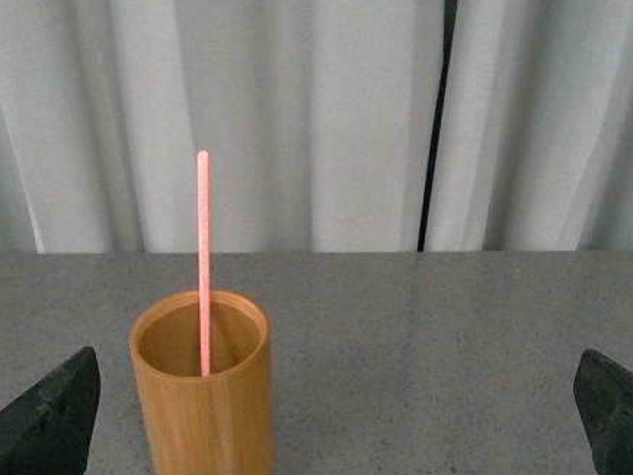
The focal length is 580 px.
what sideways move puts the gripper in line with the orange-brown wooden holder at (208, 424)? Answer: Left by 5 centimetres
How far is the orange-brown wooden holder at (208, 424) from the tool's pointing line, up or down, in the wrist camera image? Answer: Down by 18 centimetres
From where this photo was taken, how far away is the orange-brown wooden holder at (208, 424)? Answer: 32 centimetres
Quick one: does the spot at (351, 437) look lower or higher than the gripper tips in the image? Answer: Lower
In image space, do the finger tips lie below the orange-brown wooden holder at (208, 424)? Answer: No
